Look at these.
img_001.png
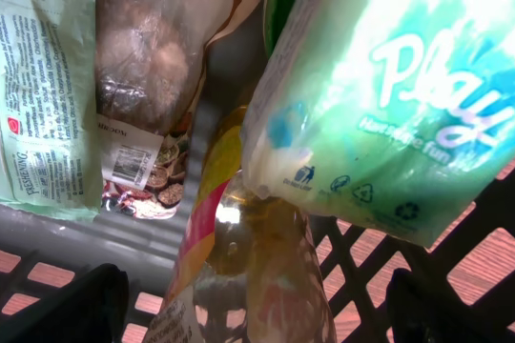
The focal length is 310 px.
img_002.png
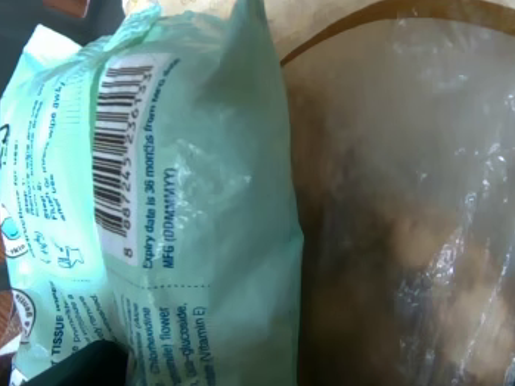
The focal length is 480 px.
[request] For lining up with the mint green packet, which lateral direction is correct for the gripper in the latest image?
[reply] Left.
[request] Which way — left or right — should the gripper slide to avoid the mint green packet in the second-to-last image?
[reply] Left.
